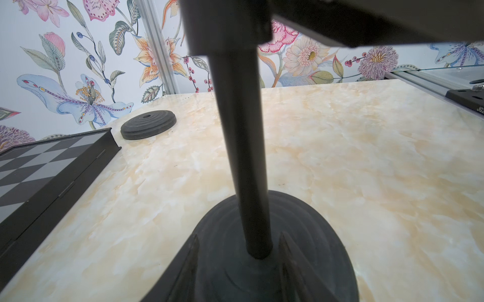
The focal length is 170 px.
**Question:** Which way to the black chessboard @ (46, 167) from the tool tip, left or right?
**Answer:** left

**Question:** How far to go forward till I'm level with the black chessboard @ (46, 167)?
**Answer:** 4.3 in

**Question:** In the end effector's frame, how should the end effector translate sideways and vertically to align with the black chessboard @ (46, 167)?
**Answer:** 9.1 in to the left; 1.0 in down

